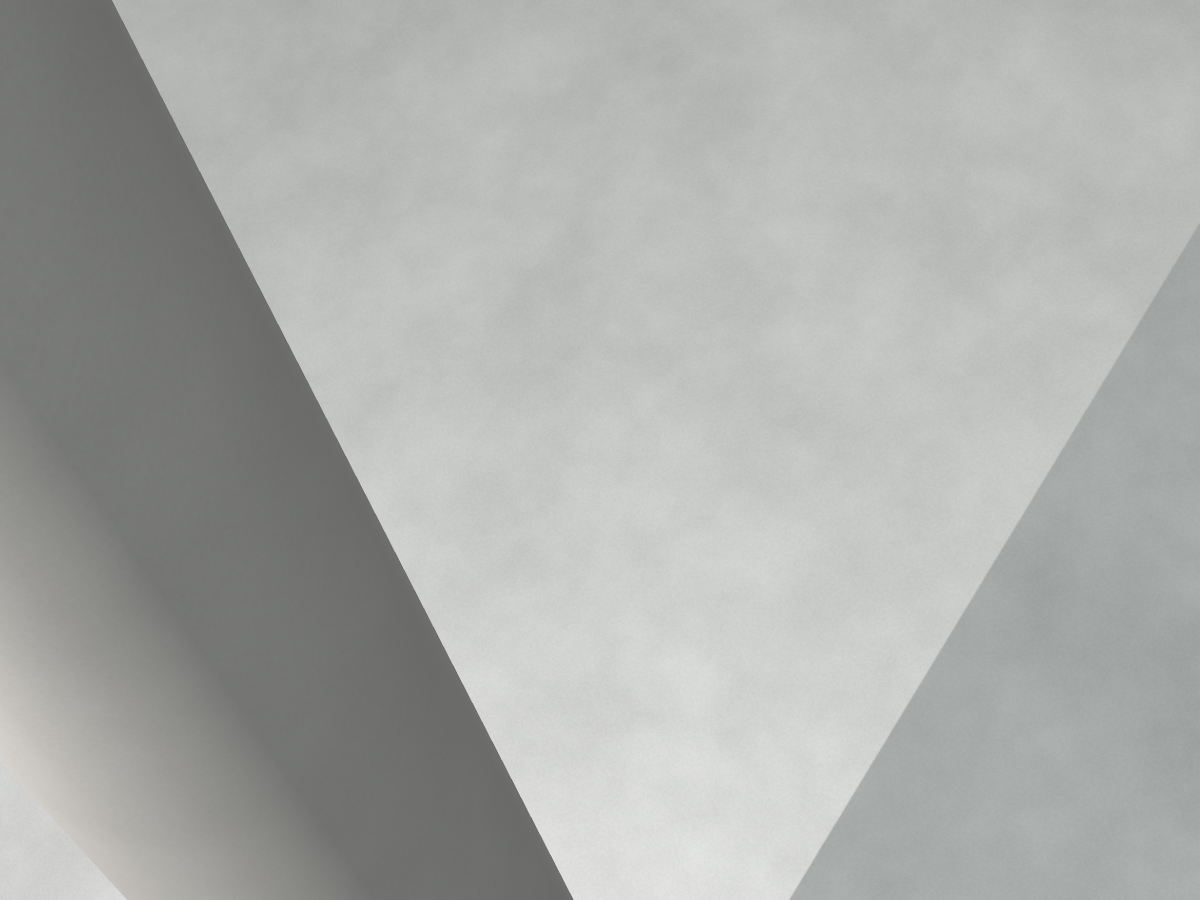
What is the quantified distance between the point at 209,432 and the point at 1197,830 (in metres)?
0.499

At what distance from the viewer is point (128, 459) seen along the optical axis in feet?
0.840

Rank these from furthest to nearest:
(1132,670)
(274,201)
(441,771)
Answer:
(274,201), (1132,670), (441,771)

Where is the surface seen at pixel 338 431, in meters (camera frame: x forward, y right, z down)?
(0.833, -0.099, -0.007)

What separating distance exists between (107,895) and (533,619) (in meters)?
0.178

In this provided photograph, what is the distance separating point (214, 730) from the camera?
0.298m

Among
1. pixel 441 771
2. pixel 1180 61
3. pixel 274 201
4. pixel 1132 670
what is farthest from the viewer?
pixel 274 201

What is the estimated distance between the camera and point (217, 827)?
0.315m

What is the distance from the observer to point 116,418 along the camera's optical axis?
0.251 metres

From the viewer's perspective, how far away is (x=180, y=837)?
0.318 metres

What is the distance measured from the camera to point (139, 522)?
26.2cm

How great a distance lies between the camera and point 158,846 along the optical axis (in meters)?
0.320

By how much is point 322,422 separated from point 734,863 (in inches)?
17.43

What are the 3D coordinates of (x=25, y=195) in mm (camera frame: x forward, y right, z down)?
(226, -59, -26)

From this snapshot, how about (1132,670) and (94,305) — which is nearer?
(94,305)

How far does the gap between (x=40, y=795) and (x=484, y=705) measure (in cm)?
45.3

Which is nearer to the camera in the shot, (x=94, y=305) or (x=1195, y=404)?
(x=94, y=305)

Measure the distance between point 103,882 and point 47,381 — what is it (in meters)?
0.568

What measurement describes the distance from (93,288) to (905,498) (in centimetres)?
55.0

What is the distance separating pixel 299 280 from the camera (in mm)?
870

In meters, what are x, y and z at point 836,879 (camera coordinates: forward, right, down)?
(0.710, 0.077, 0.139)

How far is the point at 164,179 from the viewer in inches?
9.83
